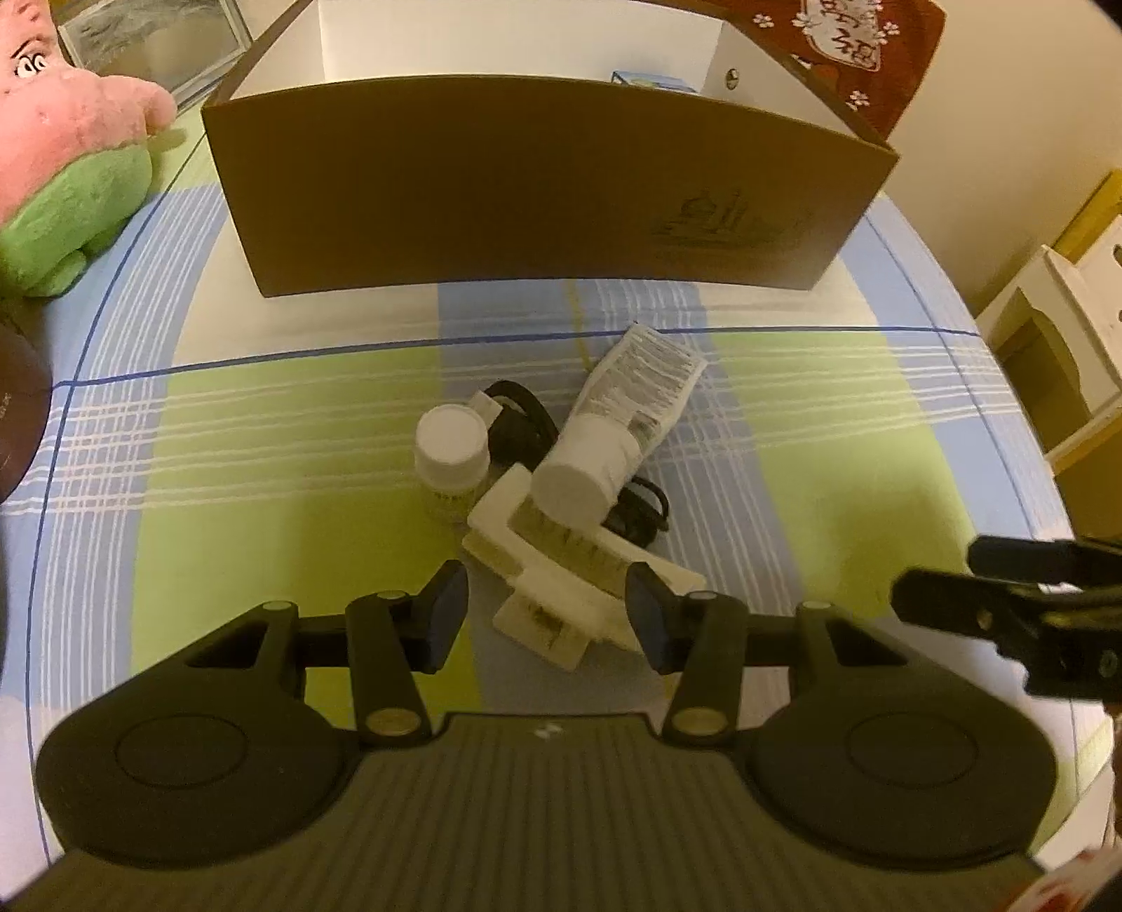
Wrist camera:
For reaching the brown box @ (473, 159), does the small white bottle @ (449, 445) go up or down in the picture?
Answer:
Up
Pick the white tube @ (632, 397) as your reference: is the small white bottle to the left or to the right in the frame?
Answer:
Left
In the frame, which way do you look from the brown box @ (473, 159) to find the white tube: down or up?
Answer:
Down
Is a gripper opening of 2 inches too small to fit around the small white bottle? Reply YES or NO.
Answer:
NO
